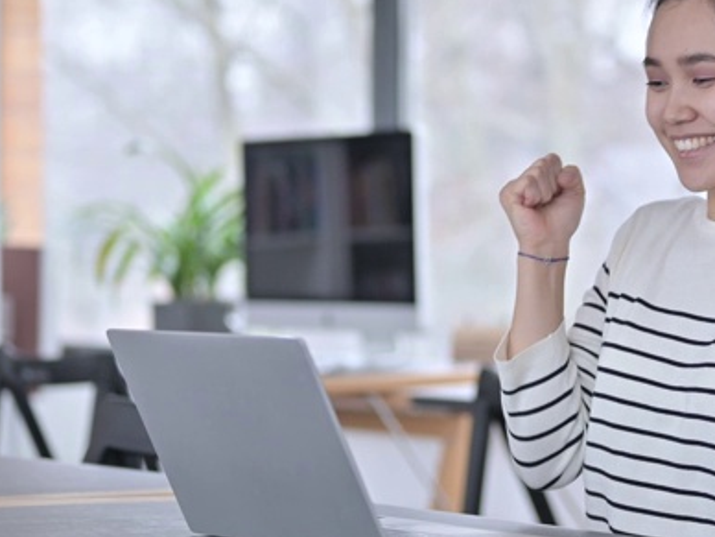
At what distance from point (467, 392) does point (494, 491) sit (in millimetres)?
634

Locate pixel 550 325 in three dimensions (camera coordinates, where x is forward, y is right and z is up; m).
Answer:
(1.97, 0.20, -0.06)

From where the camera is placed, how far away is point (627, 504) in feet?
6.04

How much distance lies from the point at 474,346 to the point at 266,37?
3.71 feet

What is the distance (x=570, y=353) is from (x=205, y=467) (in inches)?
22.0

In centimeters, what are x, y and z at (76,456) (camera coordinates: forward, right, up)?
(500, -72, -48)

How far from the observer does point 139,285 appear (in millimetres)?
5809

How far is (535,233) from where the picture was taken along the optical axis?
1988 millimetres

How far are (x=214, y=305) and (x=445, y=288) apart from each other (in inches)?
24.0

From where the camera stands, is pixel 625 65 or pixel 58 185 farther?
pixel 58 185

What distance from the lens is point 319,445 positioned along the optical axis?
1.40m

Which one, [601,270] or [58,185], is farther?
[58,185]

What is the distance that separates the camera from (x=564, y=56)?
4.58 metres

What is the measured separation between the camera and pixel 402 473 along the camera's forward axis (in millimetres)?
4602

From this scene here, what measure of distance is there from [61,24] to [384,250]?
1.89 m

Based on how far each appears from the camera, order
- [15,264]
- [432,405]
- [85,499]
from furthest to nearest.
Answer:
[15,264] > [432,405] > [85,499]

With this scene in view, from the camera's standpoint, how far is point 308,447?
4.63 ft

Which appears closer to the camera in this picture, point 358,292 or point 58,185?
point 358,292

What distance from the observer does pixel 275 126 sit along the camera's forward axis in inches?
212

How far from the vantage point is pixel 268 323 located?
4.66 meters

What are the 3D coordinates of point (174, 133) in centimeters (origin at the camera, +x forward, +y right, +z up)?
(566, -54, 39)

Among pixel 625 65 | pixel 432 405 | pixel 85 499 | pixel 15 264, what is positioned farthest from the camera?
pixel 15 264

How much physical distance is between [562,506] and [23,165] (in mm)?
2439
